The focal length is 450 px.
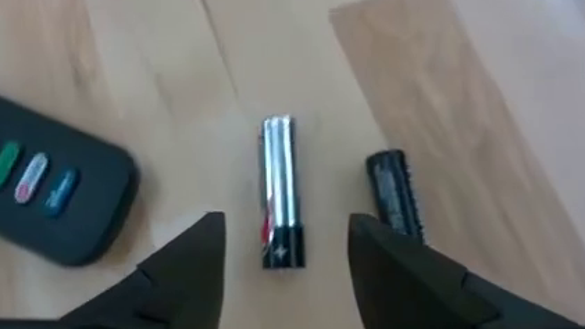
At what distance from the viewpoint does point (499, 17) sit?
178mm

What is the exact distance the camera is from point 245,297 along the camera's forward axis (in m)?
0.147

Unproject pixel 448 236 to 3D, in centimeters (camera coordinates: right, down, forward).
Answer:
(5.1, 2.4, 15.6)

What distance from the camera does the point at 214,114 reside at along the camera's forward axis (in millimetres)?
161

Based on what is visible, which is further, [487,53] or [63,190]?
[487,53]

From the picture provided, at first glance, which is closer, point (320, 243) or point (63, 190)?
point (63, 190)

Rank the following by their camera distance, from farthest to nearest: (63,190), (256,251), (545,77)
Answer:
(545,77) → (256,251) → (63,190)

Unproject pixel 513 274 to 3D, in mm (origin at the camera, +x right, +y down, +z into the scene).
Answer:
(72, 36, 155)

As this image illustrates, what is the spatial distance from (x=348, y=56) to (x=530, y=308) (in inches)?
4.76

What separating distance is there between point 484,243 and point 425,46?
0.242 ft

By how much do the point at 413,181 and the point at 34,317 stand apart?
0.135 m

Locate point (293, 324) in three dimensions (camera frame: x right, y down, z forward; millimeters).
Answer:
(0, 51, 146)

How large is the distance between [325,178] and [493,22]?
9.0 cm

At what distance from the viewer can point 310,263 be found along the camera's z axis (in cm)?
15.1

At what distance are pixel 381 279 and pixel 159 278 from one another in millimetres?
41

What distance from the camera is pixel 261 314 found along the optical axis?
14.6 centimetres

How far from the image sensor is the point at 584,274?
15.6cm

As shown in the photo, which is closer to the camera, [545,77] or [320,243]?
[320,243]

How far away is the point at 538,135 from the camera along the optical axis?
0.167 meters

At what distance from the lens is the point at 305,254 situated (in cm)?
14.3

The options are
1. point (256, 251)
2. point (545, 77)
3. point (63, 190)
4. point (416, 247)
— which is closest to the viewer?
point (416, 247)

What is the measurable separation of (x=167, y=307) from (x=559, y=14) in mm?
185

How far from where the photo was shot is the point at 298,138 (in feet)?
0.528
